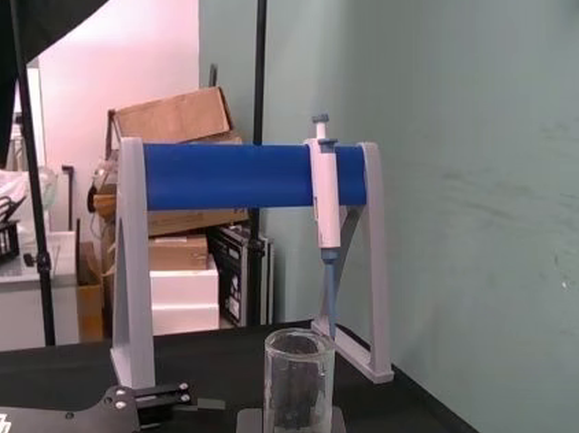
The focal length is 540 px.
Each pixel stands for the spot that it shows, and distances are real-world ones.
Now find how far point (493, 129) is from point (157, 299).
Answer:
1.16 m
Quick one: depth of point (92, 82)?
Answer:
2.47 m
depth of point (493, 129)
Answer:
0.89 m
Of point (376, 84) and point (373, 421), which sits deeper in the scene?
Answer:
point (376, 84)
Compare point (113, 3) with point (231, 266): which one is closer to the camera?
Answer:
point (231, 266)
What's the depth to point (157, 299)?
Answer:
1.69 m
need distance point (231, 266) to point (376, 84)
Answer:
0.81 m
